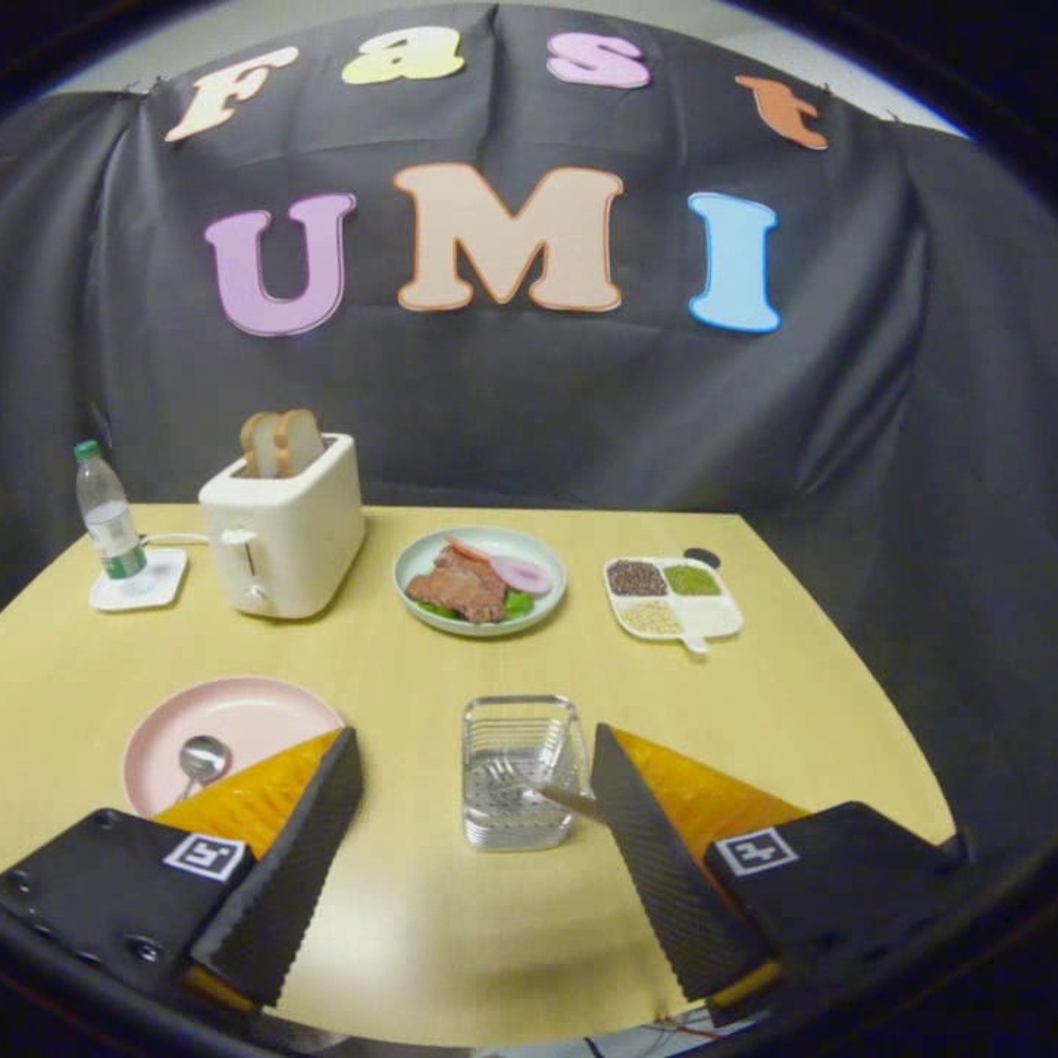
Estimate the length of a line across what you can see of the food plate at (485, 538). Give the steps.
True span ≈ 21.0 cm
Edges: (394, 581), (566, 581)
Apparent span = 566 - 394 = 172 px
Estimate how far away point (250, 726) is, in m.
0.374
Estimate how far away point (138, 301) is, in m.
0.624
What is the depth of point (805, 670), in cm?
45.2
